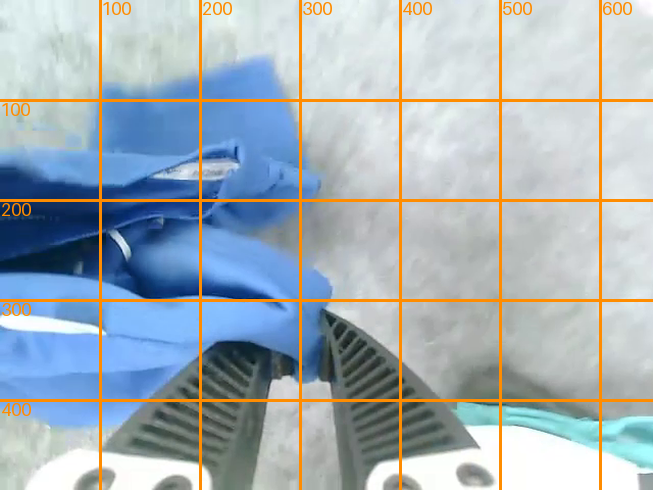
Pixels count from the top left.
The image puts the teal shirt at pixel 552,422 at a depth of 26 centimetres.
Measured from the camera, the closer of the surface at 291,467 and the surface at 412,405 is the surface at 412,405.
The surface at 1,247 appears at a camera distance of 14 centimetres.
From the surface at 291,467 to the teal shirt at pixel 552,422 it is 15 centimetres.
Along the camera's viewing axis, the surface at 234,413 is 9 centimetres out.
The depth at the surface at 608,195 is 32 centimetres.
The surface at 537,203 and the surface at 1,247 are 29 centimetres apart.
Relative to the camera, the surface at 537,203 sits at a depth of 31 centimetres.
